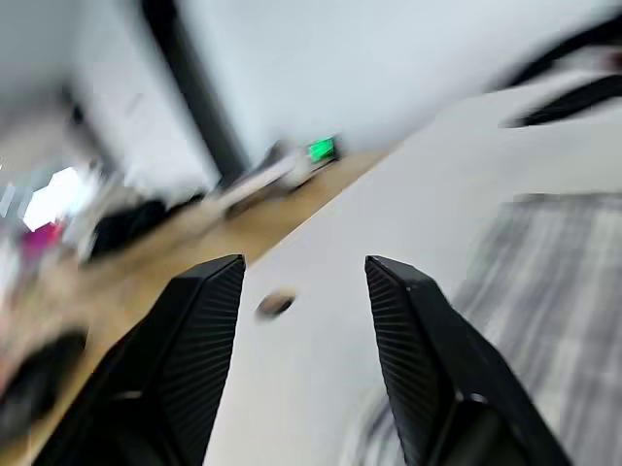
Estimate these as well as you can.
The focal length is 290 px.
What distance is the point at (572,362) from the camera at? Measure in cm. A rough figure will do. roughly 16 cm
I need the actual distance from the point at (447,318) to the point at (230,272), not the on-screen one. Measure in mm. roughly 60 mm
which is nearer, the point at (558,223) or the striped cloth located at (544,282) the striped cloth located at (544,282)
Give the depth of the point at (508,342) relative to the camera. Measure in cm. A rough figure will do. roughly 18 cm
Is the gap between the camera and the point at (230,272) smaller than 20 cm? yes
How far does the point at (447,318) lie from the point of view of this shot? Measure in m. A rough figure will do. roughly 0.06 m
